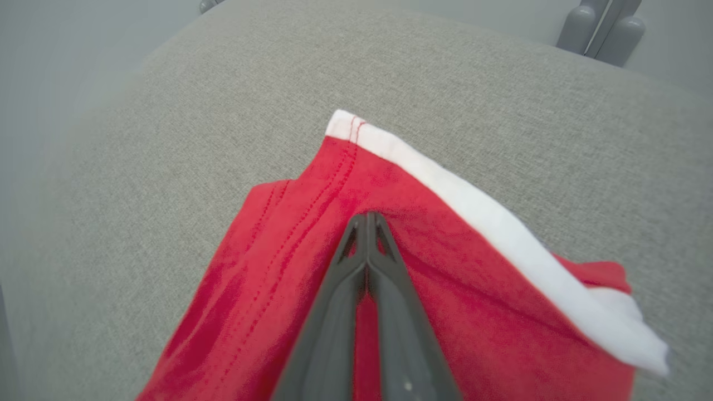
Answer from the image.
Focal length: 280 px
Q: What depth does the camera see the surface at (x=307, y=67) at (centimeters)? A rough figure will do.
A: Looks like 25 centimeters.
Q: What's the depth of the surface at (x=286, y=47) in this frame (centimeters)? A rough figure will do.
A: About 28 centimeters from the camera.
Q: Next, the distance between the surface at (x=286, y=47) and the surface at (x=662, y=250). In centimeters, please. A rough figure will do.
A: It's about 32 centimeters.
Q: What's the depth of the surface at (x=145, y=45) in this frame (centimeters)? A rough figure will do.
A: 67 centimeters or so.
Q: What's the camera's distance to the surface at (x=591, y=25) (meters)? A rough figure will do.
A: Around 0.41 meters.
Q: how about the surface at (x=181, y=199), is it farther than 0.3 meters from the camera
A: Nope.
